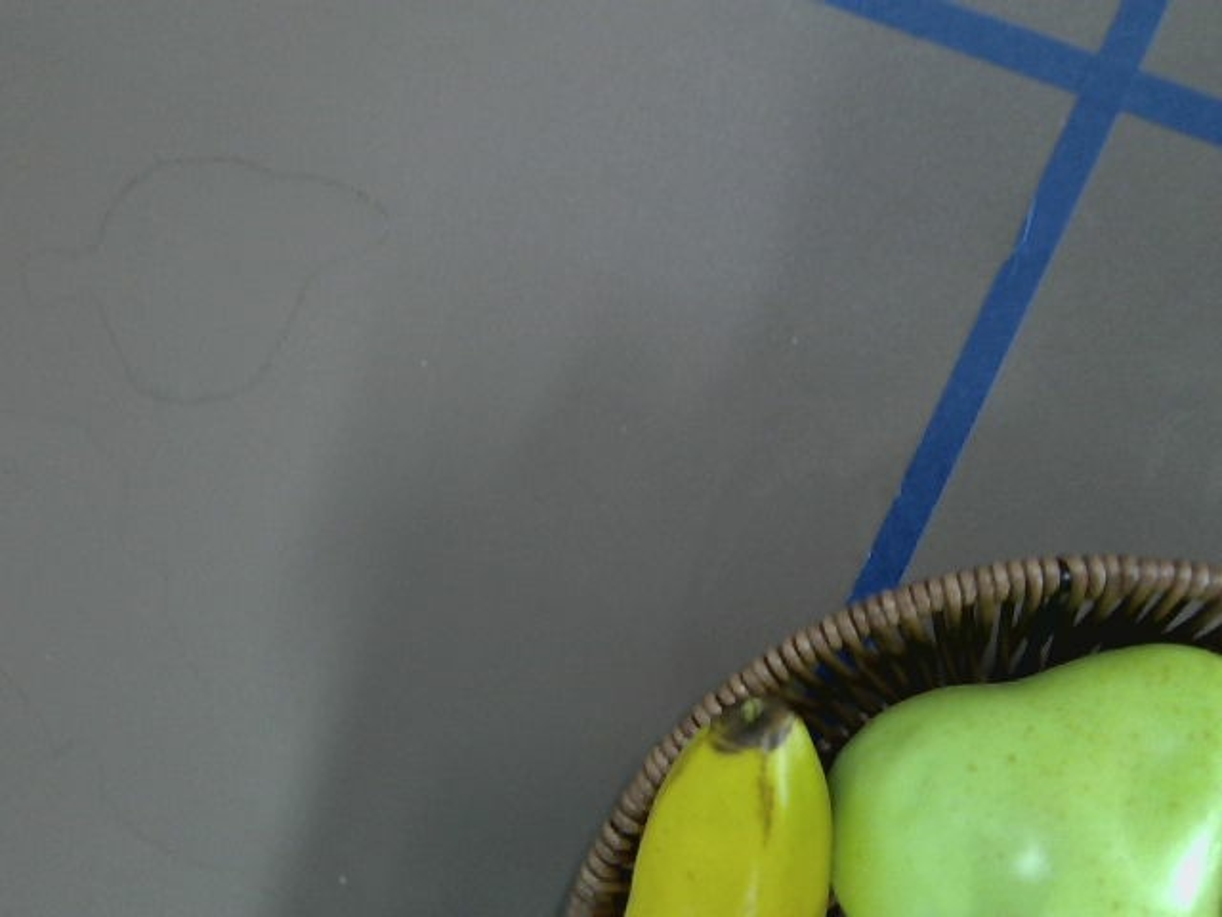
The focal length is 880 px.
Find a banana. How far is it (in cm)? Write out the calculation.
Location: (736, 841)
Endpoints: (653, 807), (829, 807)
Span in pixels = 829 − 653 = 176 px
Physical span ≈ 3.4 cm
Distance from the camera = focal length × physical span ÷ span in pixels = 880 × 3.4 ÷ 176 = 17.0 cm
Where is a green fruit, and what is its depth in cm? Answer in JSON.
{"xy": [1051, 793], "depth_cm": 15.7}
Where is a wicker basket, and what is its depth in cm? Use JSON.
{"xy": [999, 621], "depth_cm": 19.6}
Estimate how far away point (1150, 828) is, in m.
0.155
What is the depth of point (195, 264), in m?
0.242
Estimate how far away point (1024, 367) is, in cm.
21.7
